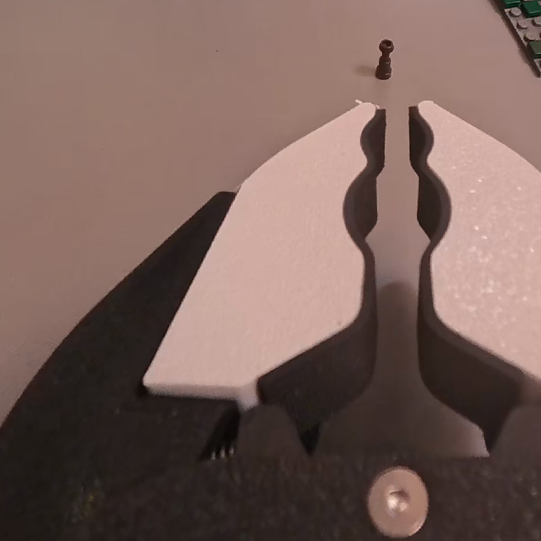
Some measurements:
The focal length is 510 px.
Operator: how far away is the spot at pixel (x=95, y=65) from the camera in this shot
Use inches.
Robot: 8 inches
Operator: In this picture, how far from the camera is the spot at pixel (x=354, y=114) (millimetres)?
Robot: 113 millimetres
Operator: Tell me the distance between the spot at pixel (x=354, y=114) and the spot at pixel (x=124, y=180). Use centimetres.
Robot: 10 centimetres
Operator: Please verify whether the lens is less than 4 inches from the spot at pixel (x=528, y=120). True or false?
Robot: False
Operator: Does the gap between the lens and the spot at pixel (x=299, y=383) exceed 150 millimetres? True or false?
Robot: False
